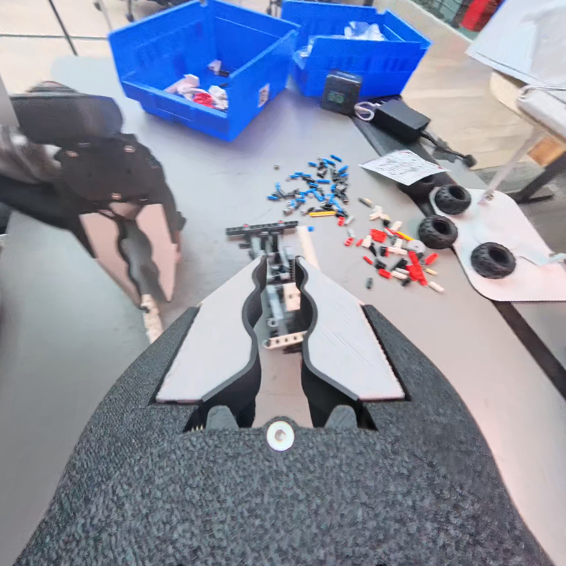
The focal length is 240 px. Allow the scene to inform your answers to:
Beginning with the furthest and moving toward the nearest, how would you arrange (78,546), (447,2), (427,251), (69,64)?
1. (447,2)
2. (69,64)
3. (427,251)
4. (78,546)

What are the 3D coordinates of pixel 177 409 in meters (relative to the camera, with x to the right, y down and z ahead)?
(-0.027, 0.032, 0.060)

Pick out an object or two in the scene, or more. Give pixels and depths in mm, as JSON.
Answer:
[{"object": "black power adapter", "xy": [401, 118], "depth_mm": 494}]

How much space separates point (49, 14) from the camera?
6.940ft

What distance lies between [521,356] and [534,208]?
6.517ft

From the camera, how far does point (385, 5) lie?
3.65 m

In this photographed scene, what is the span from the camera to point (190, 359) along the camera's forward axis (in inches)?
2.88

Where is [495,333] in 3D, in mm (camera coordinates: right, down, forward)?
(269, 64, 301)

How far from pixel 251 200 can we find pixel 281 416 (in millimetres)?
294

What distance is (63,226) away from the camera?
304mm

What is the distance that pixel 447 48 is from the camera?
9.864 feet

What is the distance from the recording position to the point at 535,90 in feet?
0.86

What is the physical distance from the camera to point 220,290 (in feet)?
0.34

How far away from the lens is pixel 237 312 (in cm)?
9.2

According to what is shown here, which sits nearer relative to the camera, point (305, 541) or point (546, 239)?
point (305, 541)

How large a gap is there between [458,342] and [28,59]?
3064 mm

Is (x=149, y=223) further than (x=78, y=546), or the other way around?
(x=149, y=223)

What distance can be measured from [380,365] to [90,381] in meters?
0.27
